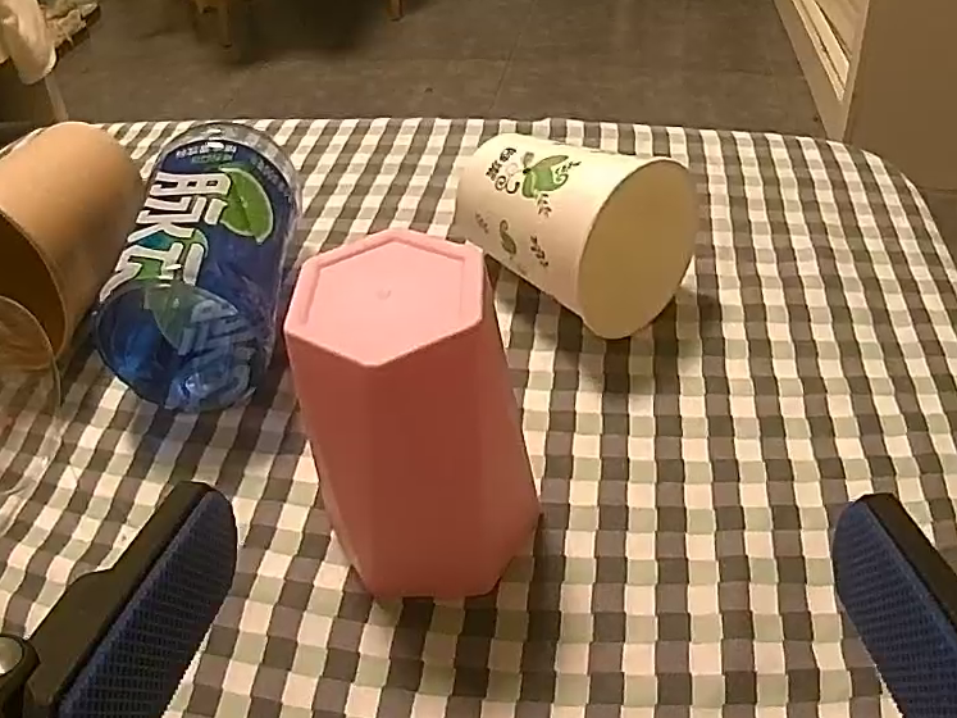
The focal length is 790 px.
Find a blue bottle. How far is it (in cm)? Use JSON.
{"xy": [192, 295], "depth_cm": 24.7}
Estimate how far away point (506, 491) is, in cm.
21.8
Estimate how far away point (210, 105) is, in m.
1.679
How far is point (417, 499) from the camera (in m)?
0.198
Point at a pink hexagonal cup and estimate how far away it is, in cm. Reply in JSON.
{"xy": [406, 399], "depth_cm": 18.0}
